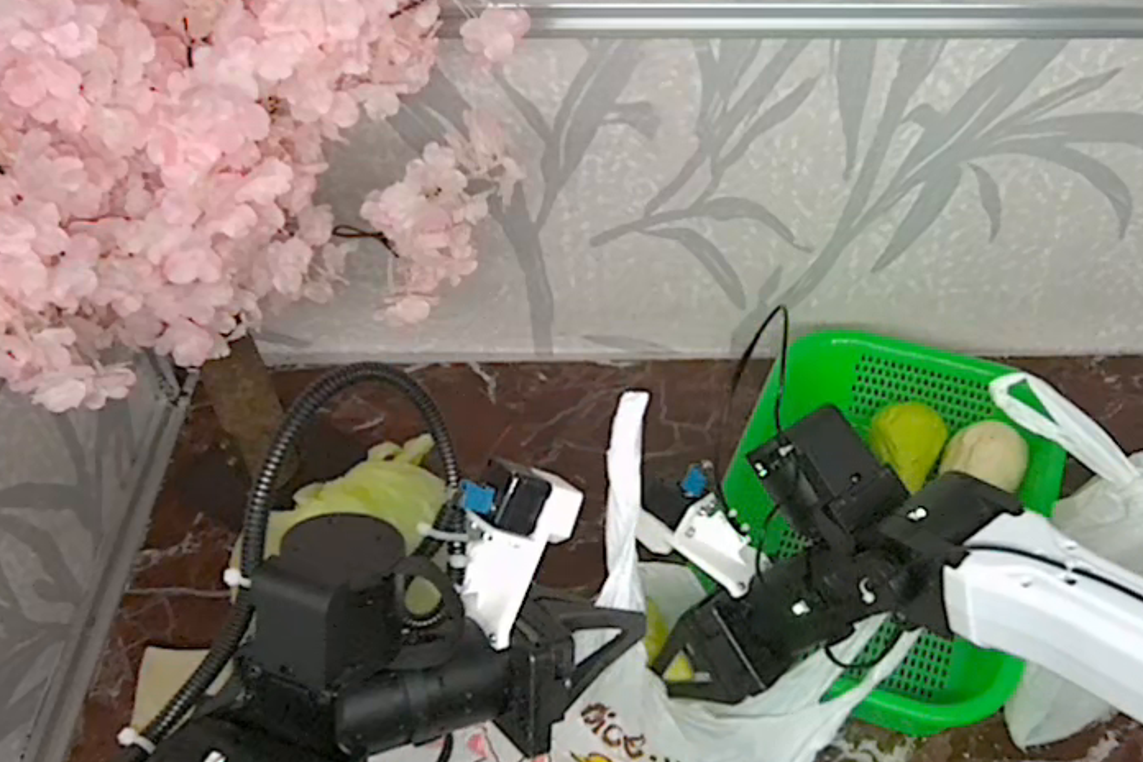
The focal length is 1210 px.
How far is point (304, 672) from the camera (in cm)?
54.6
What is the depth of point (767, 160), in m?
1.103
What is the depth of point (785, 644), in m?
0.752
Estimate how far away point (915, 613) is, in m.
0.649
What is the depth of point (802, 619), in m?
0.738
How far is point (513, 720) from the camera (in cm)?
63.3
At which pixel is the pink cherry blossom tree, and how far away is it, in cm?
(92, 43), 64.6 cm
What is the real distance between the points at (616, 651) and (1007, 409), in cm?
38.8
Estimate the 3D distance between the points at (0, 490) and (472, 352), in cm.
45.4
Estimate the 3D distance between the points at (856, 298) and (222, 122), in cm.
66.0
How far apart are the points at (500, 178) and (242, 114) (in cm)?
18.6
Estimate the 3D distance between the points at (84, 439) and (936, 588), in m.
0.862
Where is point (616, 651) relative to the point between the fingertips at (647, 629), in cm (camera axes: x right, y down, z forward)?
-1.7, 1.0, -1.3
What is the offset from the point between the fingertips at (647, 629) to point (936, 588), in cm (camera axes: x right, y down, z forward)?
15.2, -3.2, -7.7
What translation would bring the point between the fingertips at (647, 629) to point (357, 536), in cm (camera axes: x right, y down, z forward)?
-13.3, -6.2, -13.0
